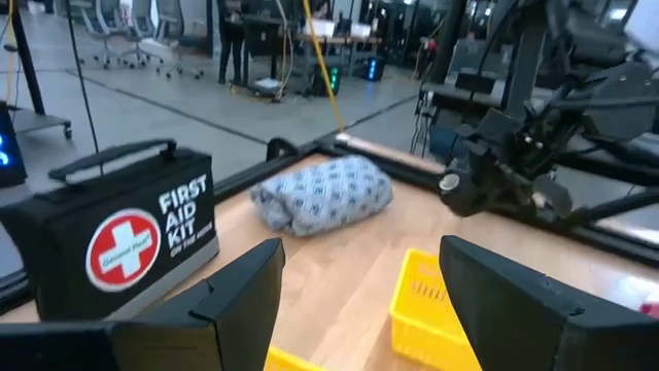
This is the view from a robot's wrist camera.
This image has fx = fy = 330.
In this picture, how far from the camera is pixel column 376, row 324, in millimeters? It's roughly 358 millimeters from the lens.
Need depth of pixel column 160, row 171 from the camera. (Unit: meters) Roughly 0.311 meters.
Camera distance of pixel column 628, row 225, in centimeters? Pixel column 628, row 225 sits about 64.6 centimeters away.
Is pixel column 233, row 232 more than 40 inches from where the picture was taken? no
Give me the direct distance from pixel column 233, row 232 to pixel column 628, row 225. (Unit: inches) ~29.2 inches
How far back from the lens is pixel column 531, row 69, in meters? 0.578 meters, roughly.
